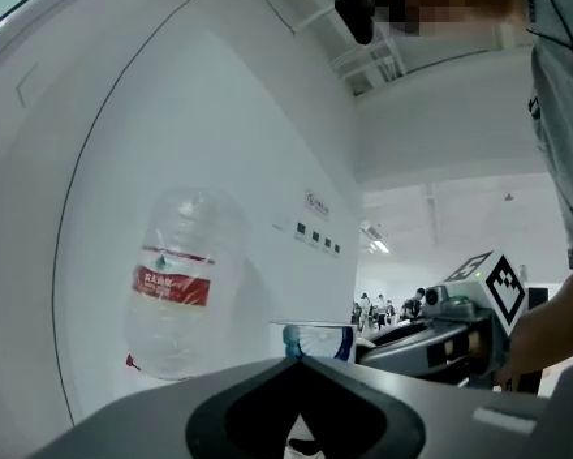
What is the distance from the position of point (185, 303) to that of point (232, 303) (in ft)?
0.396

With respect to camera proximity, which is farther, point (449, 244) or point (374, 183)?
point (449, 244)

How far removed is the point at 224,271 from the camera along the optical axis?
432mm

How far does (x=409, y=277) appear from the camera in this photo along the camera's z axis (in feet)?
18.079

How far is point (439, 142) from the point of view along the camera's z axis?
1321 mm

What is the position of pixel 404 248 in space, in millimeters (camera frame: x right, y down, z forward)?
(3672, 502, 5507)

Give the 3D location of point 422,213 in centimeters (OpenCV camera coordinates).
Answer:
(314.0, -47.3, 401.4)

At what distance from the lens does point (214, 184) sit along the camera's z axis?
0.705 metres

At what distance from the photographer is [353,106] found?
2.003 m

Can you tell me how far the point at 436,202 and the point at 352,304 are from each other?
365.8cm

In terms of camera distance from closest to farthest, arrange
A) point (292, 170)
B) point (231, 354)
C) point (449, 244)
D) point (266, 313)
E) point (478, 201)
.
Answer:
point (231, 354) < point (266, 313) < point (292, 170) < point (478, 201) < point (449, 244)

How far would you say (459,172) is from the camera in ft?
3.874

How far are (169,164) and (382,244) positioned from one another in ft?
18.758

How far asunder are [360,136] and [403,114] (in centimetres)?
48.5

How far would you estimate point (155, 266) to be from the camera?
1.180ft

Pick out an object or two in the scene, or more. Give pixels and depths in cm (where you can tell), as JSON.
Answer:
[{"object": "cup", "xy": [315, 340]}, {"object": "bottle", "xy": [175, 282], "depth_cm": 35.7}]

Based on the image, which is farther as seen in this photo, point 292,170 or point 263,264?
point 292,170

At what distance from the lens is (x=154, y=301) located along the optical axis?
33.9 cm
